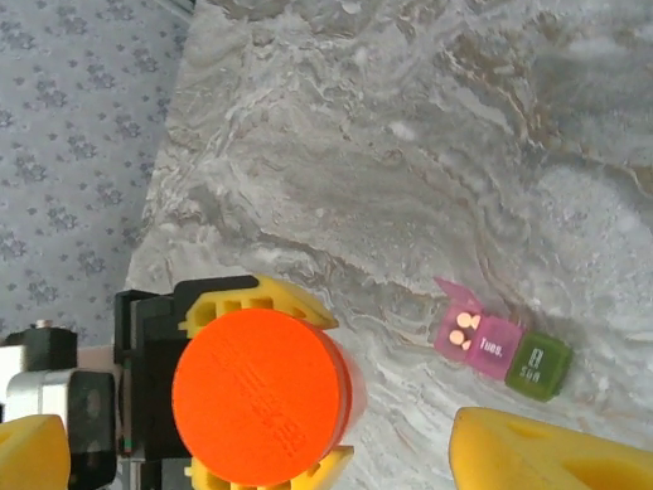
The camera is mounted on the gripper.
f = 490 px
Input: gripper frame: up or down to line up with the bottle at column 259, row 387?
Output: down
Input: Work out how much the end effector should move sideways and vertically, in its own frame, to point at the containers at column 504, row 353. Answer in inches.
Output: 6.8 to the right, then 5.4 down
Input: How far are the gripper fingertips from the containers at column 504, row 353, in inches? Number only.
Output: 11.8
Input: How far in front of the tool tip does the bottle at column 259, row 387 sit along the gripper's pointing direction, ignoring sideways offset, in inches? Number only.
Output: 1.6
